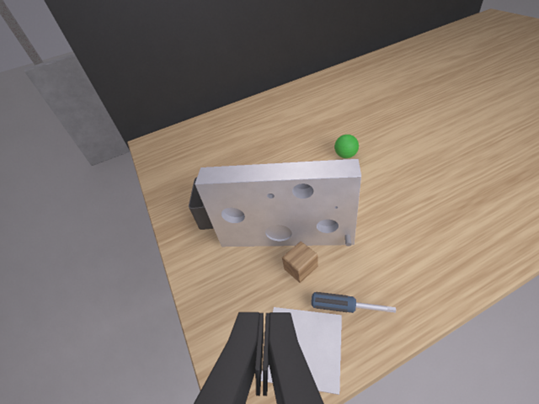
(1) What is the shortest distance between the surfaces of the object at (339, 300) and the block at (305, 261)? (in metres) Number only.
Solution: 0.027
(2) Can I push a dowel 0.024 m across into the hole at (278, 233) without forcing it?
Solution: yes
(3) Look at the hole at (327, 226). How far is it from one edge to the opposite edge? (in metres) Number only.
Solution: 0.031
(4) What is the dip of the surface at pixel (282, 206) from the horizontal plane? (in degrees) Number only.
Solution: 90
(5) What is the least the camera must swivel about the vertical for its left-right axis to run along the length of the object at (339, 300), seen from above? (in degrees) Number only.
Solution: 11
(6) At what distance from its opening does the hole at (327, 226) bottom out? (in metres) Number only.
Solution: 0.013
